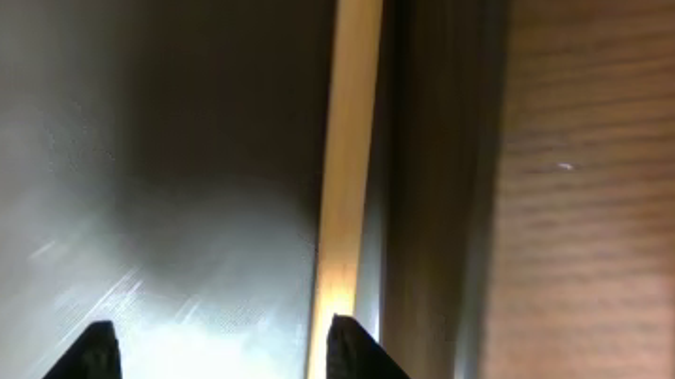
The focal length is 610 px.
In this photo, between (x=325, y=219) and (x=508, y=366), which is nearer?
(x=325, y=219)

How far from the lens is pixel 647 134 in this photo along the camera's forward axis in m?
0.127

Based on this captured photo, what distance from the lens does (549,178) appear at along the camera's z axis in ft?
0.416

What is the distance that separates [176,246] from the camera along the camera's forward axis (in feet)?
0.389

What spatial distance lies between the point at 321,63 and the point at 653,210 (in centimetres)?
7.1

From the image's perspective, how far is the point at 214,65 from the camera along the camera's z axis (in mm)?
111

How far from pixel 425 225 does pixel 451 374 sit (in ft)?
0.106

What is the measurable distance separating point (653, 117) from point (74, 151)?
111 millimetres

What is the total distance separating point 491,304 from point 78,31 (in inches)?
3.83

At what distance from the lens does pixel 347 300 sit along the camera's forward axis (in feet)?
0.388

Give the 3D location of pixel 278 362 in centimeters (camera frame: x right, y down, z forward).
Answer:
(-1.3, 3.5, 12.8)

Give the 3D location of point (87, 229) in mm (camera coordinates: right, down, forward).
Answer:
(-49, 8, 115)

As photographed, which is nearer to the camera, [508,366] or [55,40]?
[55,40]

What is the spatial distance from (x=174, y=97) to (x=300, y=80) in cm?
2.4

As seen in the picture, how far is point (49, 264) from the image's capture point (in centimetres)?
11.6

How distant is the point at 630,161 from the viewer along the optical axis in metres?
0.128

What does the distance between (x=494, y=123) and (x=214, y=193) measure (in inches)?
2.17

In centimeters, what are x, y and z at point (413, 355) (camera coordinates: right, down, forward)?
(1.5, 3.3, 13.0)

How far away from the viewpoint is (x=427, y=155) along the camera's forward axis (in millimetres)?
121

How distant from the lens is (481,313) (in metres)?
0.132
